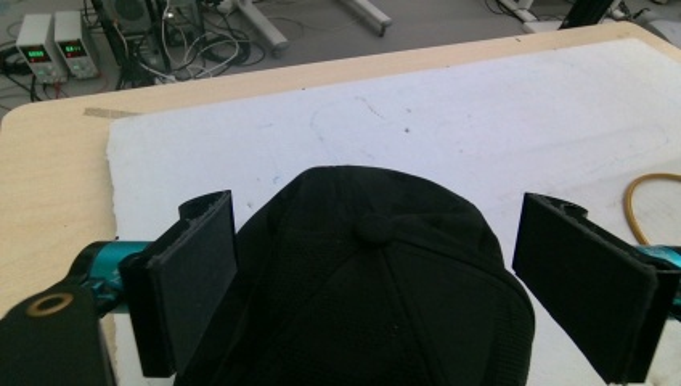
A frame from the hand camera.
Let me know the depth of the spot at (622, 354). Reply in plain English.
2.6 inches or so.
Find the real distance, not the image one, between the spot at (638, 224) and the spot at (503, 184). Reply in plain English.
Best guess: 5.0 inches.
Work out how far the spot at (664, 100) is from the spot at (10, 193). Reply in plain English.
That's roughly 29.1 inches.
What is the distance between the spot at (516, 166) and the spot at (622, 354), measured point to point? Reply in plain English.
~12.4 inches
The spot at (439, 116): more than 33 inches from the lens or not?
Nope
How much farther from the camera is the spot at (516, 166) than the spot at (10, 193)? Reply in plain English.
Depth difference is 2.7 inches.
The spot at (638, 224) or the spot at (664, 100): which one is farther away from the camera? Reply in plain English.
That's the spot at (664, 100).
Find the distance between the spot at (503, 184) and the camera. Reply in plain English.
Roughly 13.1 inches.
